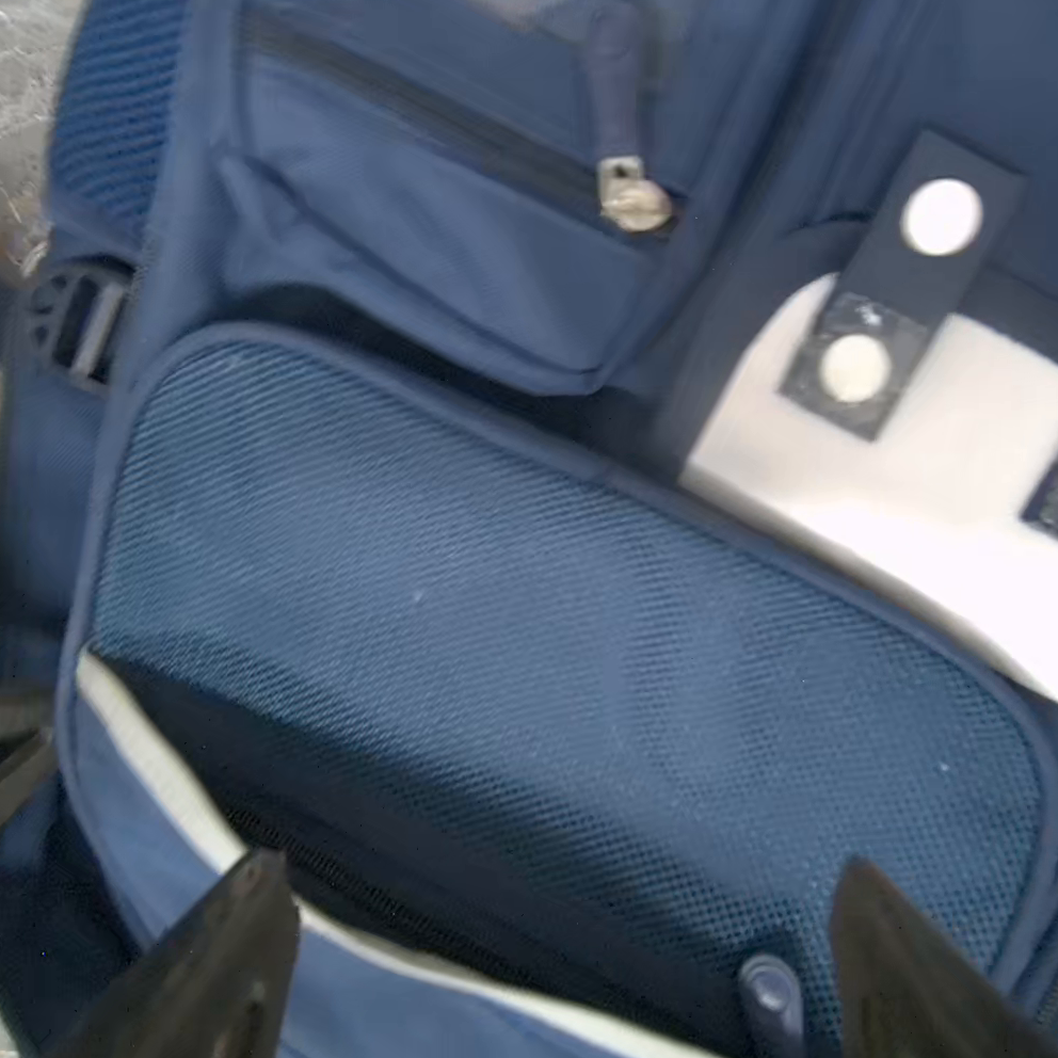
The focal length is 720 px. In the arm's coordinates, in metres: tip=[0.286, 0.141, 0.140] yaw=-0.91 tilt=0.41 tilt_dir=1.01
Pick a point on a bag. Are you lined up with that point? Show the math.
Bag: pixel (805, 342)
Spot straight below the gripper: (599, 686)
Offset right in the image ≈ 0.044 m
Offset up in the image ≈ 0.073 m
Image right, in the arm's axes = (cos(yaw), sin(yaw)) = (cos(-0.91), sin(-0.91)) = (0.614, -0.790)
Image up, in the arm's axes = (-sin(yaw), cos(yaw)) = (0.790, 0.614)
Move = offset right × image right + offset up × image up = 0.044 × (0.614, -0.790) + 0.073 × (0.790, 0.614) = (0.085, 0.010) m
Goal = tip + move = (0.286, 0.141) + (0.085, 0.010) = (0.371, 0.151) m
Distance to move = √(0.085² + 0.010²) = 0.086 m
Lined up (within 0.02 m)? 0.086 ≥ 0.02, so no
